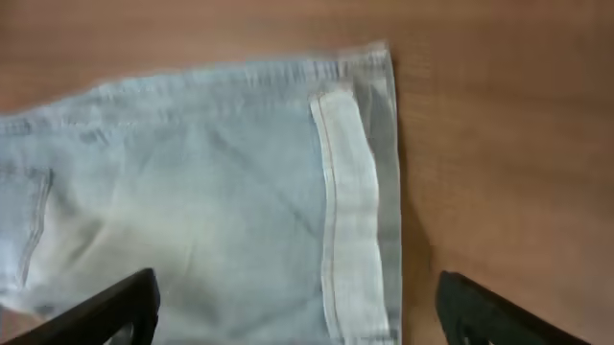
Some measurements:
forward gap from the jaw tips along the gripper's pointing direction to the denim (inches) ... 6.6
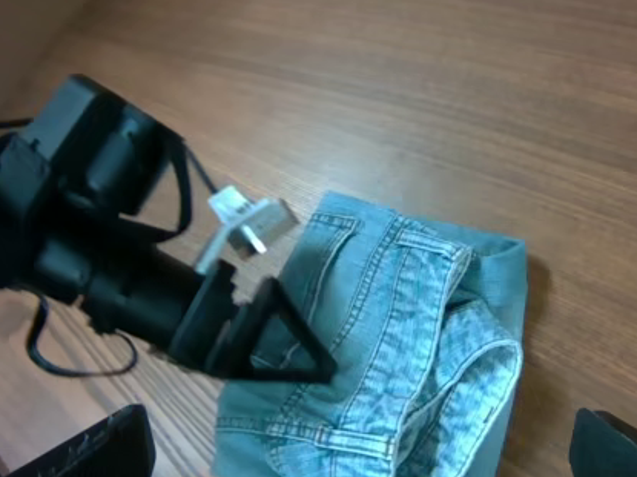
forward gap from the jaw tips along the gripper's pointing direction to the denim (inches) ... 5.6
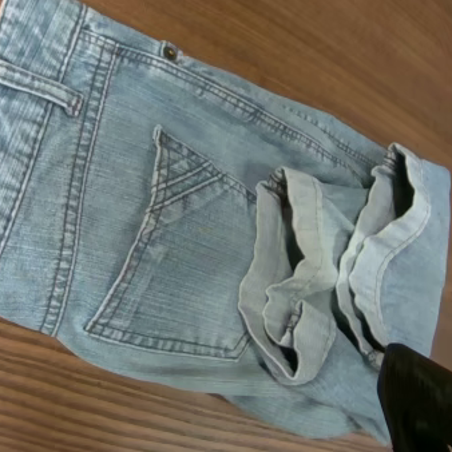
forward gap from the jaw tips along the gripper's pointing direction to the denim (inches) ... 6.8
